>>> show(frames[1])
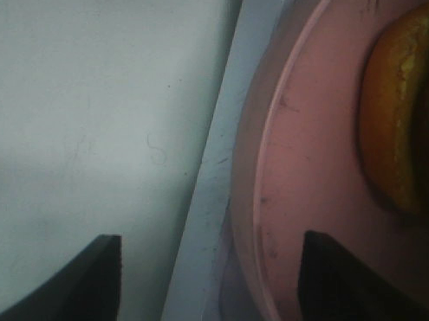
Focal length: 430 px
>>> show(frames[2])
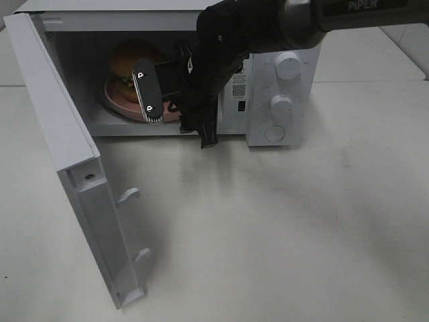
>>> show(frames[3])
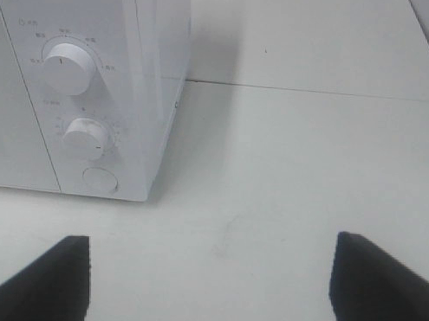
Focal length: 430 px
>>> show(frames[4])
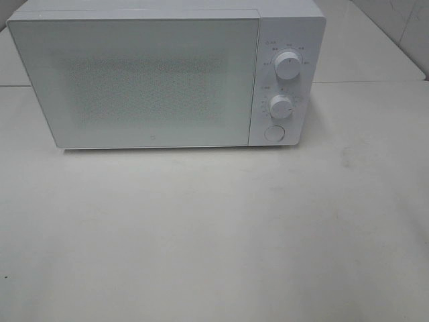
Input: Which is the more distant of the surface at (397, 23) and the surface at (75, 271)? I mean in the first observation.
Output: I think the surface at (397, 23).
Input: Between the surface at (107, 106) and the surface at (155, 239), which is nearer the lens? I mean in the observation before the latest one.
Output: That's the surface at (107, 106).
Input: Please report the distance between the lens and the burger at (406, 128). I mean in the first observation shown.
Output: About 20.3 cm.
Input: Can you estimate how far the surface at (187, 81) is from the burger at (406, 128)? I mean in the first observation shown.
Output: The distance is about 10.6 cm.
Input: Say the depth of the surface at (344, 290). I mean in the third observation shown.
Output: About 11.2 cm from the camera.
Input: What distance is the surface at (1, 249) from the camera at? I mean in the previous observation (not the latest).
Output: I'd estimate 42.0 cm.
